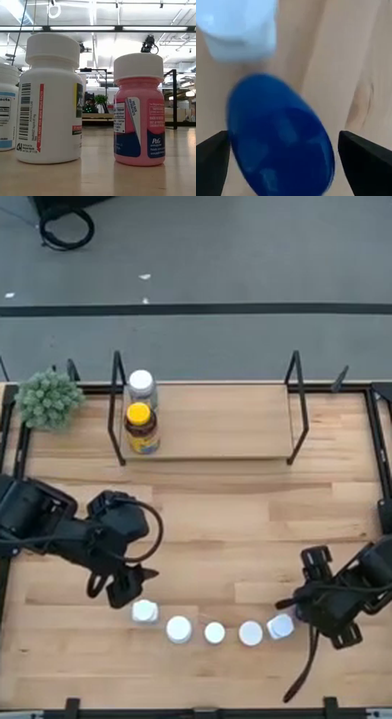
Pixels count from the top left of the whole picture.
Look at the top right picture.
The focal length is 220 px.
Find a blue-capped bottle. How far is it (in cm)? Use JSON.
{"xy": [280, 149], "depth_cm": 8.3}
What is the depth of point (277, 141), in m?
0.08
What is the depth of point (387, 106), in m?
0.18
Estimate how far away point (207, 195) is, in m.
0.08
